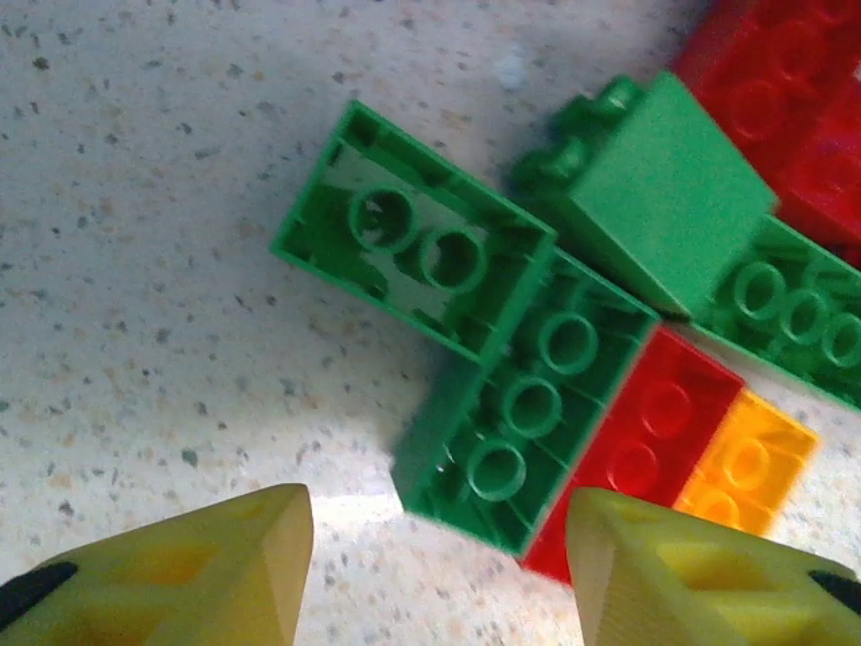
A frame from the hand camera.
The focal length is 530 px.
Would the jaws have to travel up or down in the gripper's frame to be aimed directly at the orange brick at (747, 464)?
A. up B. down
B
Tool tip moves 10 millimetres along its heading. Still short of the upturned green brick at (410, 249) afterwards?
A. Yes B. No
A
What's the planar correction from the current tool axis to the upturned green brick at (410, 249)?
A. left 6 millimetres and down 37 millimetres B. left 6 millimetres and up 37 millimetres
B
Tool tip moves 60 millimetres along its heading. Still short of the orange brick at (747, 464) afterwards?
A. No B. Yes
A
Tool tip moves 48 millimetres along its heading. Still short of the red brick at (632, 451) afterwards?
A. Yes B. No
B
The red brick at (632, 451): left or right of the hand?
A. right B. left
A
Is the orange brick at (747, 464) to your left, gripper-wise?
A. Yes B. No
B
